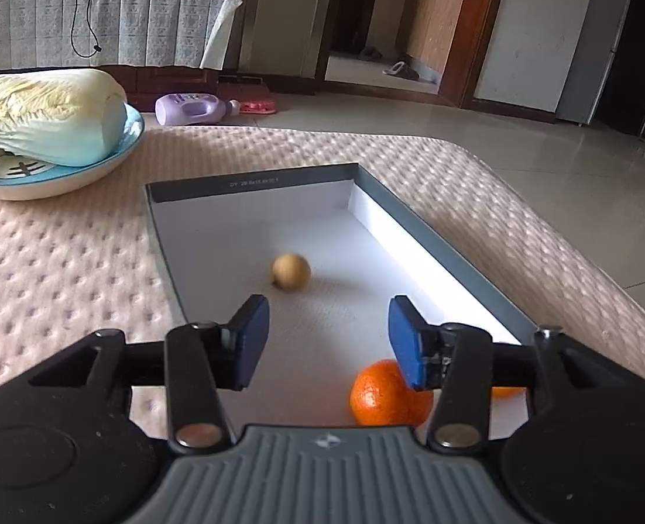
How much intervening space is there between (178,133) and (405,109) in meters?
2.065

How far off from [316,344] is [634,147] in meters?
3.864

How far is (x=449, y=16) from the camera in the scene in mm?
2577

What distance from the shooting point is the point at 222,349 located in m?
0.109

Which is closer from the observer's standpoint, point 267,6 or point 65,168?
point 65,168

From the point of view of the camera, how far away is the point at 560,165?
6.922 ft

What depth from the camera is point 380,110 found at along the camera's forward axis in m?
2.178

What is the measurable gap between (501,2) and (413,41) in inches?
41.37

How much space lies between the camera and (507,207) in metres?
0.432

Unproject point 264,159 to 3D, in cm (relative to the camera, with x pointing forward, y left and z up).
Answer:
(42.0, 5.8, 10.0)

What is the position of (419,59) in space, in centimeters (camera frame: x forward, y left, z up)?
(296.0, -73.3, 149.9)

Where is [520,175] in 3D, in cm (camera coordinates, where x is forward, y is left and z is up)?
(187.9, -93.2, 38.8)

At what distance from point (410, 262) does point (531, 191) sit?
5.570 ft

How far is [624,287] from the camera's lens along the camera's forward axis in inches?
51.31

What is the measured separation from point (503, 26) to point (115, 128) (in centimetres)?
254.5

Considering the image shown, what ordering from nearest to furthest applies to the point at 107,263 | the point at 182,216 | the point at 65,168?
the point at 107,263
the point at 182,216
the point at 65,168

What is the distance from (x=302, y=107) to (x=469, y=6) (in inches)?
49.35

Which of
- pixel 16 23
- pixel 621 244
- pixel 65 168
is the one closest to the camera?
pixel 65 168

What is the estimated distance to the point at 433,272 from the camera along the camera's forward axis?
293mm

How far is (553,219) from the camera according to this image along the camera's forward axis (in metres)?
1.593

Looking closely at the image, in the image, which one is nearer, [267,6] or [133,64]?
[133,64]

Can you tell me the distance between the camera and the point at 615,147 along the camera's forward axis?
2.776 m

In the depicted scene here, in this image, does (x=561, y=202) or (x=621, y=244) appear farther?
(x=561, y=202)
